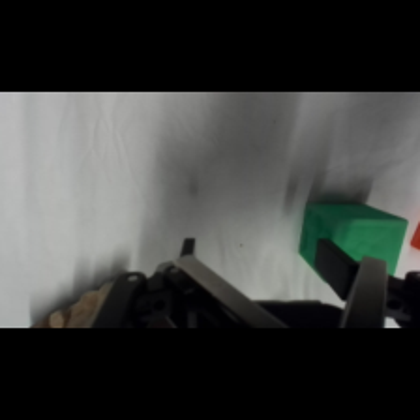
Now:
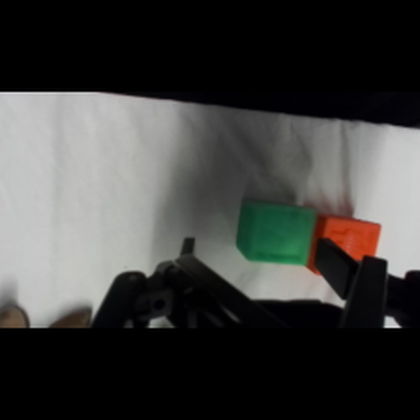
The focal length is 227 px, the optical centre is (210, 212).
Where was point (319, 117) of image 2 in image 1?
out of view
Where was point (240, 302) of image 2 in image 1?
on the gripper
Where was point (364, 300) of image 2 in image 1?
on the gripper
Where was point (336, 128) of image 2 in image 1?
out of view
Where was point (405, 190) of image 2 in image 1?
out of view
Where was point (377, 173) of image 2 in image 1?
out of view
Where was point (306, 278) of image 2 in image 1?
out of view
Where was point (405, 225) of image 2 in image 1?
out of view
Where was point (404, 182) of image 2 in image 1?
out of view
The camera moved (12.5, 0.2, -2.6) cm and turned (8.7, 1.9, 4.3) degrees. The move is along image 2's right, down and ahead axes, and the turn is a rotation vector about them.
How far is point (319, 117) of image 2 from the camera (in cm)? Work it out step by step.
In image 1: out of view, so can't triangulate
Estimated depth: about 24.7 cm
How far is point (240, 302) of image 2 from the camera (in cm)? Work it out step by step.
In image 1: it moves with the camera, so can't triangulate
Estimated depth: about 7.9 cm
